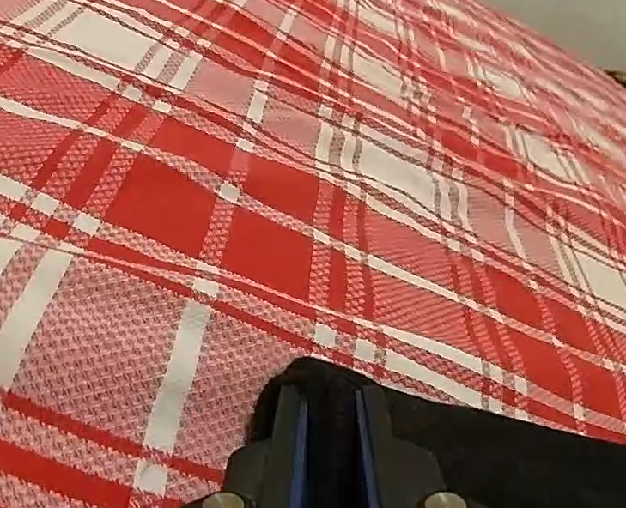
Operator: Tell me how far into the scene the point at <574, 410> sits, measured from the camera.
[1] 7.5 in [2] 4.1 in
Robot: 1
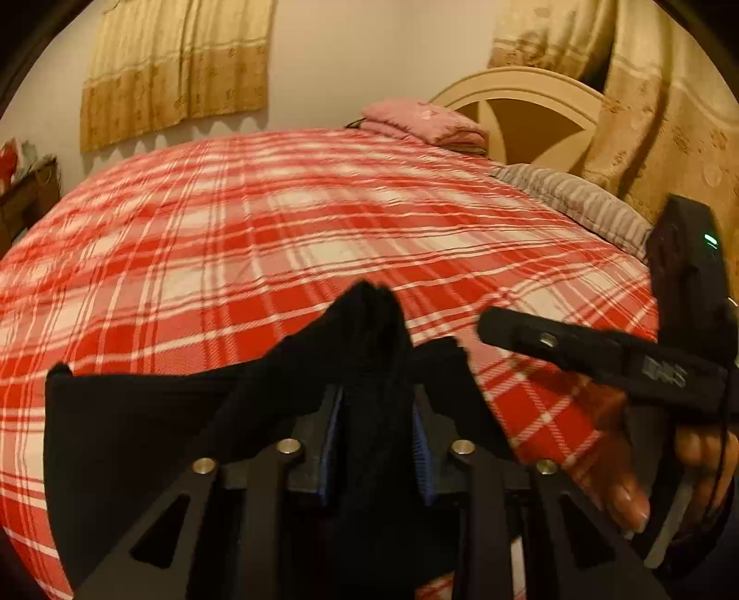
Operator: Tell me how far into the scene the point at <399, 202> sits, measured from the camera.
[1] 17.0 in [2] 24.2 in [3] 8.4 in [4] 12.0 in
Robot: 1
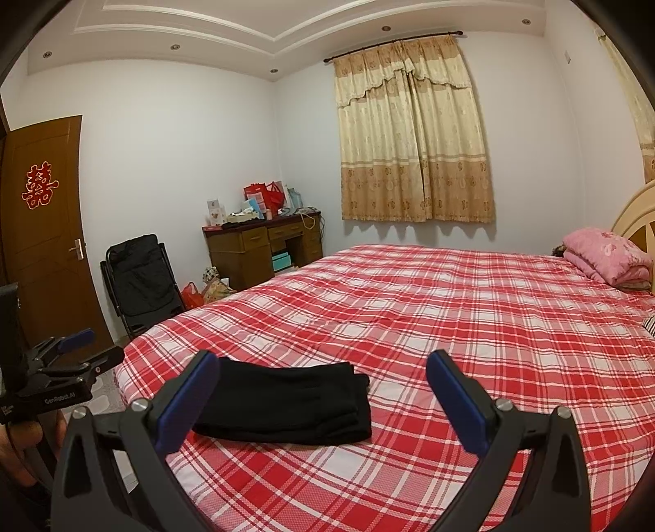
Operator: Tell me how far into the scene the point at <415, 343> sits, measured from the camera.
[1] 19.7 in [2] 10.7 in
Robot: 1
